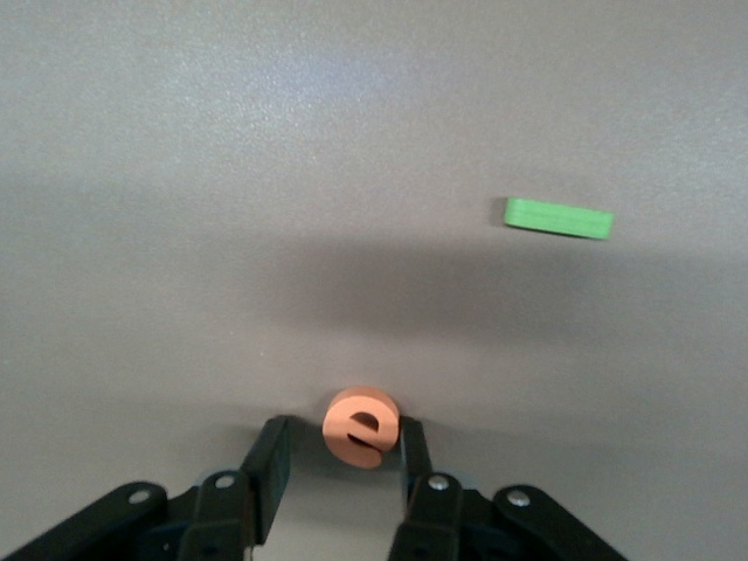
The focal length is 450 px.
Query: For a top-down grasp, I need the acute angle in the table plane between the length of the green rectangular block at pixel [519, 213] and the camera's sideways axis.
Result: 8 deg
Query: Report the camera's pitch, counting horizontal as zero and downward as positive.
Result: 79 deg
